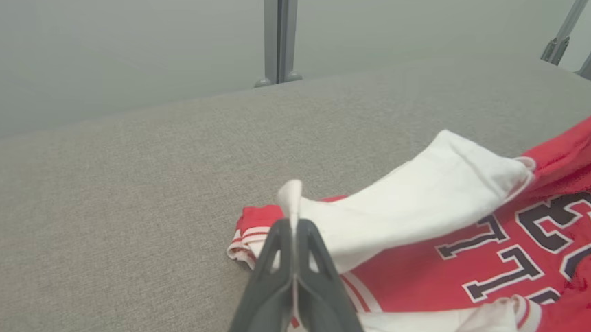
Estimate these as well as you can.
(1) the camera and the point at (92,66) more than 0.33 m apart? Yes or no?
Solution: yes
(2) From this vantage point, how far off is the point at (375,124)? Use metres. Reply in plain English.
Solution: Maybe 0.353 m.
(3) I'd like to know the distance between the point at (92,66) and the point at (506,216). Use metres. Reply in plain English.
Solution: I'd say 0.624 m.
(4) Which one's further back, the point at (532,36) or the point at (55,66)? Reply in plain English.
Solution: The point at (532,36) sits farther back.
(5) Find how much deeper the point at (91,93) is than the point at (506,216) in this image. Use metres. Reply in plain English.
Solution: 0.347 m behind.
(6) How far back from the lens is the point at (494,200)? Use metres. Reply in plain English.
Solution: The camera is 0.151 m from the point at (494,200).
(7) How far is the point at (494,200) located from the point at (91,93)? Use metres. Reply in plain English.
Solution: About 0.641 m, straight-line.
